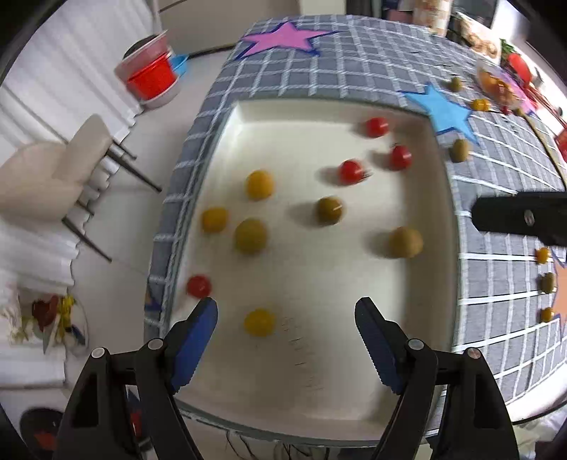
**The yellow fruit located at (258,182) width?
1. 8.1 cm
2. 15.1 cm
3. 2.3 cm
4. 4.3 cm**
3

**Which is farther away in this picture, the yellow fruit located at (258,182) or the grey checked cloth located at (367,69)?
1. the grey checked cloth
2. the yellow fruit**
1

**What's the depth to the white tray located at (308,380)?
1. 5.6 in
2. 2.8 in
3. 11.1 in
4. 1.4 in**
1

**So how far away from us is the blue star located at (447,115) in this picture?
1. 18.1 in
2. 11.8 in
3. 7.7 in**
3

